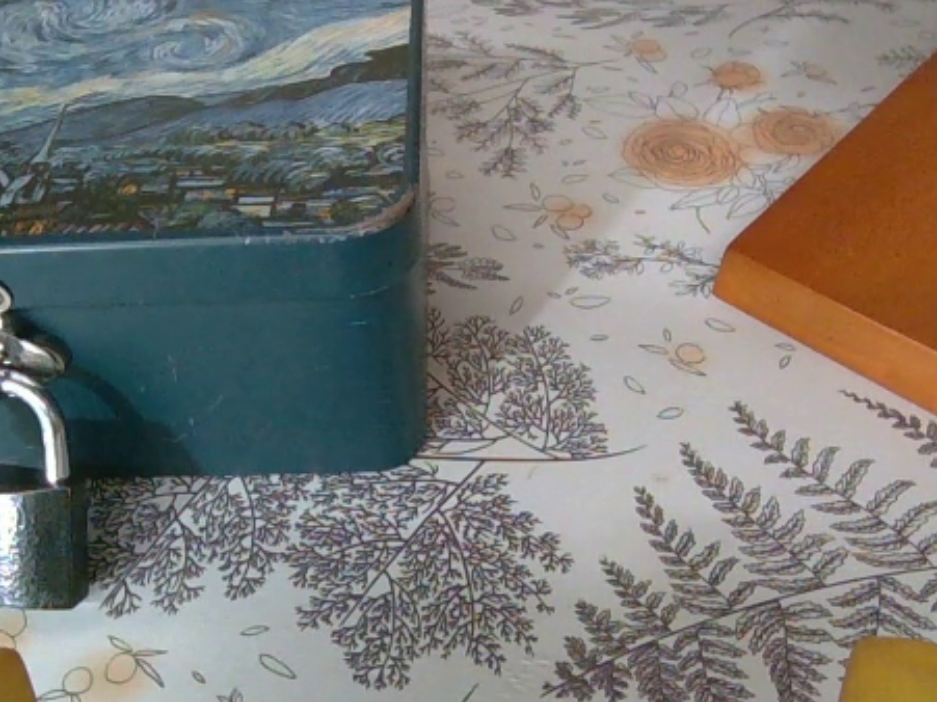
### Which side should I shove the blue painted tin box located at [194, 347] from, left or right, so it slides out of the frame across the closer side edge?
right

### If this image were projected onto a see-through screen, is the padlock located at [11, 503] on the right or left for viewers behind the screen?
right

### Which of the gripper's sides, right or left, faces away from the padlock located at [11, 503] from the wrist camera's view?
right

